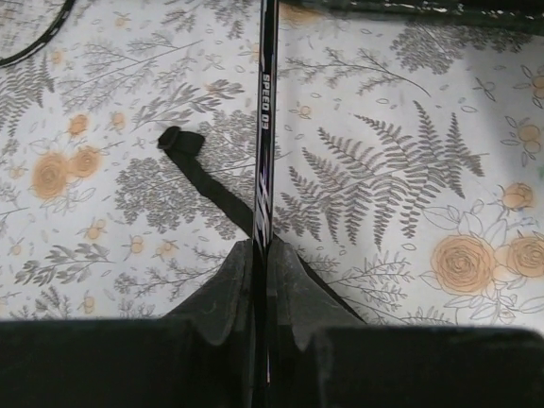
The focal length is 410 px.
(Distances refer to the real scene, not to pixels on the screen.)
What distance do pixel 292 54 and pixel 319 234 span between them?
0.148 meters

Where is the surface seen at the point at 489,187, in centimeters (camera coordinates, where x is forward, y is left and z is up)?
(27.4, -14.8, 1.1)

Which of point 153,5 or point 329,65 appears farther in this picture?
point 153,5

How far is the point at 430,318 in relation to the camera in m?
0.273

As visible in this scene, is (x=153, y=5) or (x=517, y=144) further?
(x=153, y=5)

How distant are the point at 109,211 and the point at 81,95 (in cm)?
12.0

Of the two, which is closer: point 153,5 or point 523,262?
point 523,262

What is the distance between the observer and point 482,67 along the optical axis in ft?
0.936

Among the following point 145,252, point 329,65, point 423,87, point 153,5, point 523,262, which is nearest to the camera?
point 523,262

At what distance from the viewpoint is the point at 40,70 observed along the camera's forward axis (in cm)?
40.8

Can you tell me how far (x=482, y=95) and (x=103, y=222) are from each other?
32.1cm

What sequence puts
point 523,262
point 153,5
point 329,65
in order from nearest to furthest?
point 523,262, point 329,65, point 153,5

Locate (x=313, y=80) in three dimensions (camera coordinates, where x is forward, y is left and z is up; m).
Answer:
(0.321, -0.033, 0.098)

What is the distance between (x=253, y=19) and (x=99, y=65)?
157 mm

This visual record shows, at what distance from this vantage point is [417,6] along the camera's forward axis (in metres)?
0.289

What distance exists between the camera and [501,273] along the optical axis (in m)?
0.265

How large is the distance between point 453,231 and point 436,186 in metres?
0.033

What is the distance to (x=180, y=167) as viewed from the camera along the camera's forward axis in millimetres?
341

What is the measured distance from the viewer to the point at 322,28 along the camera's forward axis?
32.5 centimetres

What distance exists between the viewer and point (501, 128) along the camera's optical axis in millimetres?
276

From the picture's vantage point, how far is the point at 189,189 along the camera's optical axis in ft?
1.115

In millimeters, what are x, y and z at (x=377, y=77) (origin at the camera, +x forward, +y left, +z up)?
(306, -80, 96)
